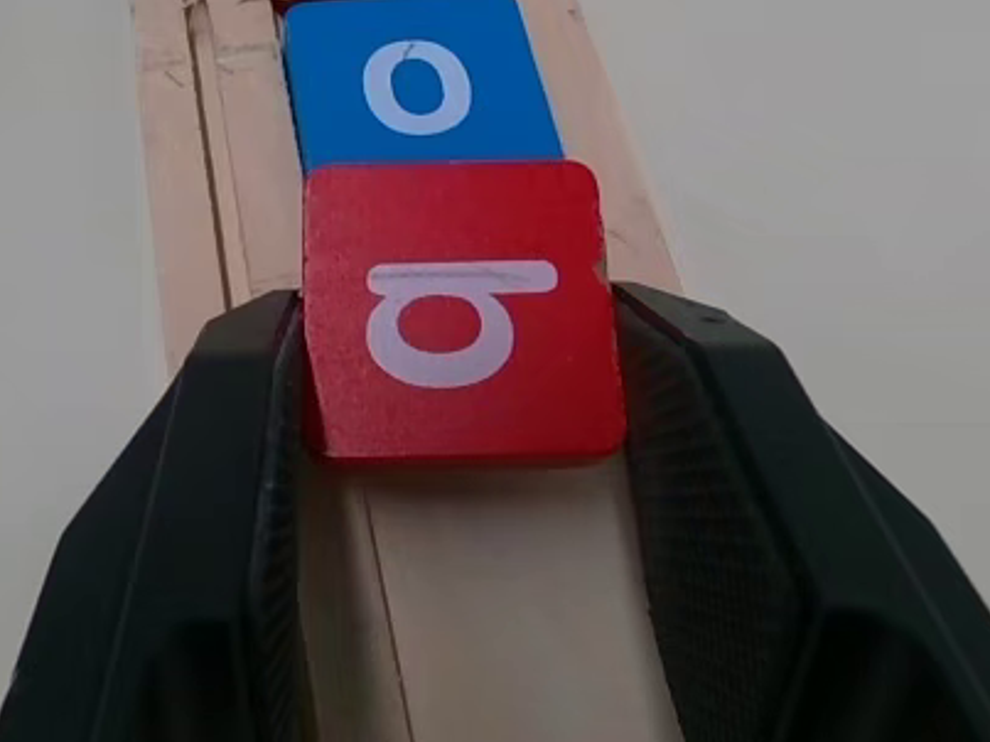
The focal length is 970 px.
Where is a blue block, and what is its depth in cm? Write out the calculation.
Pixel: (401, 79)
Endpoints: (292, 84), (537, 72)
Size in the image = √((537 - 292)² + (84 - 72)²) = 245 px
Actual size ≈ 3.2 cm
Distance from the camera = focal length · actual size / size in the image = 970 · 3.2 / 245 = 12.7 cm
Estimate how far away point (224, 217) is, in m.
0.122
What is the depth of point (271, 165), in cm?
12.4
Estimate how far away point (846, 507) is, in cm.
6.5
